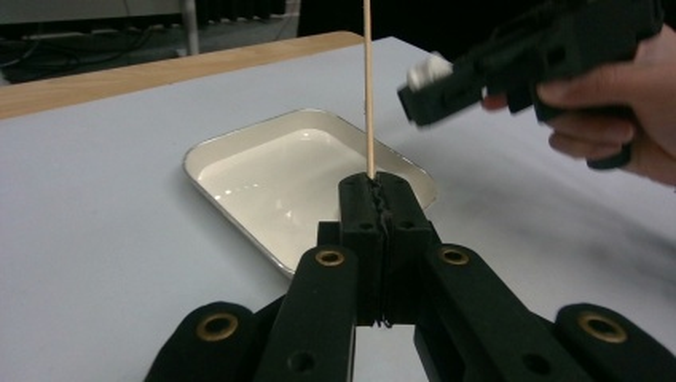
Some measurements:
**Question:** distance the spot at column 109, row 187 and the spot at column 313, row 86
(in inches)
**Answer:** It's about 9.5 inches.

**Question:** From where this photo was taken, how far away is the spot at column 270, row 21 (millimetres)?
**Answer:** It's 2355 millimetres away.

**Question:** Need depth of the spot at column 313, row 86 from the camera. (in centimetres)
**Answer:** Roughly 40.1 centimetres.

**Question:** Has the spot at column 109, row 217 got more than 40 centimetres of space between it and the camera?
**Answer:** No

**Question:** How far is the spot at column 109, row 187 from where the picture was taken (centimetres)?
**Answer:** It's about 23.4 centimetres away.

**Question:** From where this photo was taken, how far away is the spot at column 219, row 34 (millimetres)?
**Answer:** About 2025 millimetres from the camera.

